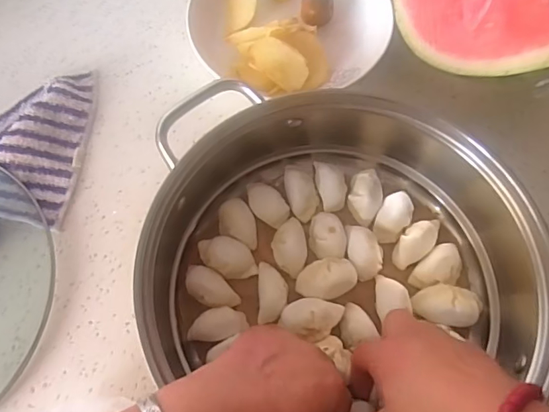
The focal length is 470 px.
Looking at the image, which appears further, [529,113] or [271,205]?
[529,113]

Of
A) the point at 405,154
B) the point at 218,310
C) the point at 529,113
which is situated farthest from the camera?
the point at 529,113

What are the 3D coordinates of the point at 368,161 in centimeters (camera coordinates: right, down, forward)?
(8.6, -4.0, 43.6)

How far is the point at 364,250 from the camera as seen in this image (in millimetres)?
381

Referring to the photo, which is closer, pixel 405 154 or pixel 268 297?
pixel 268 297

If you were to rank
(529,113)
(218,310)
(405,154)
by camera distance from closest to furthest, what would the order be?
(218,310) → (405,154) → (529,113)

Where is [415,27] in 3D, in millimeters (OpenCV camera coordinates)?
(129, -164, 437)

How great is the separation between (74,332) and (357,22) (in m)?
0.386

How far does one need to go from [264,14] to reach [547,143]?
0.310 metres

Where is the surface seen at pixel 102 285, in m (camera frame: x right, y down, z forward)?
(-0.147, 0.068, 0.397)

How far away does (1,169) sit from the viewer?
422 millimetres

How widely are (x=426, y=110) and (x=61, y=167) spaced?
353 mm

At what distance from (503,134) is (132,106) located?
0.359 metres

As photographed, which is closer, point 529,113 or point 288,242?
point 288,242

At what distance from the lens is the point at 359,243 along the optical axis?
1.264ft

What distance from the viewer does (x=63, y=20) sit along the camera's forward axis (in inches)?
19.84

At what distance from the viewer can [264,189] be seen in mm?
410

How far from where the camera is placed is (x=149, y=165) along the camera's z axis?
442 mm

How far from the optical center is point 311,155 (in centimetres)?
44.2

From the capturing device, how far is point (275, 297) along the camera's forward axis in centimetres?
37.5

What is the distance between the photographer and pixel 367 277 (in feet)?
1.277

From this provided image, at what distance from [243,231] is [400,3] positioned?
0.265m

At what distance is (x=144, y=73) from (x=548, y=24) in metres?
0.358
